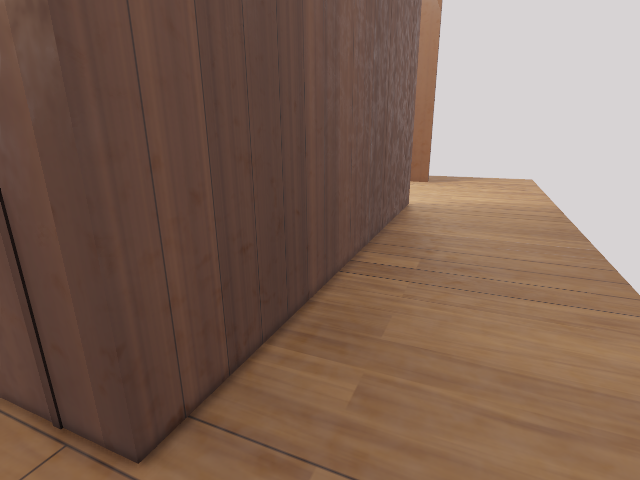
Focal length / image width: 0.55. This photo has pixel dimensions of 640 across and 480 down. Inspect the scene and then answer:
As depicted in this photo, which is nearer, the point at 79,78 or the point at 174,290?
the point at 79,78

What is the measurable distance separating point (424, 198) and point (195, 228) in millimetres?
2202

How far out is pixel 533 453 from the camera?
53.8cm

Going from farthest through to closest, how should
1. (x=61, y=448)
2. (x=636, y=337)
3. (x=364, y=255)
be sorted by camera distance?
(x=364, y=255) → (x=636, y=337) → (x=61, y=448)

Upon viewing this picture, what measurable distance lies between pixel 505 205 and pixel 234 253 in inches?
83.07

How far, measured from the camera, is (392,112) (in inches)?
66.81

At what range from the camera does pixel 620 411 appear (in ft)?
2.023

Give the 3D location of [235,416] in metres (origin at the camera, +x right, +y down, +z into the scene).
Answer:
(-0.143, 0.299, 0.613)

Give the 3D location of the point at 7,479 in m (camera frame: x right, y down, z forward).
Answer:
(-0.436, 0.334, 0.505)

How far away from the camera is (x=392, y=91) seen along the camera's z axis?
5.425 ft

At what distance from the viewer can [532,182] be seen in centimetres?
328.0

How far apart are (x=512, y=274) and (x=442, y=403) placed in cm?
72.7

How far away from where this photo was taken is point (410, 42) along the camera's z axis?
6.196 feet

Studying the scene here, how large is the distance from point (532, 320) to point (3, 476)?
1069mm

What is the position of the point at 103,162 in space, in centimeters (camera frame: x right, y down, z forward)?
(-25.6, -9.2, 42.8)

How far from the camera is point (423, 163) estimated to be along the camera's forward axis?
10.896 feet

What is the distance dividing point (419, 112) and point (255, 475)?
3232mm

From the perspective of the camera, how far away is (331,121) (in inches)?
41.05

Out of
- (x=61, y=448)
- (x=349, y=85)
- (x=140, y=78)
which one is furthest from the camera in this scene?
(x=349, y=85)

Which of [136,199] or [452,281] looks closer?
[136,199]

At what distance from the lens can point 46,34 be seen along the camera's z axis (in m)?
0.370

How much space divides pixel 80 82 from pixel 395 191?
1695 mm
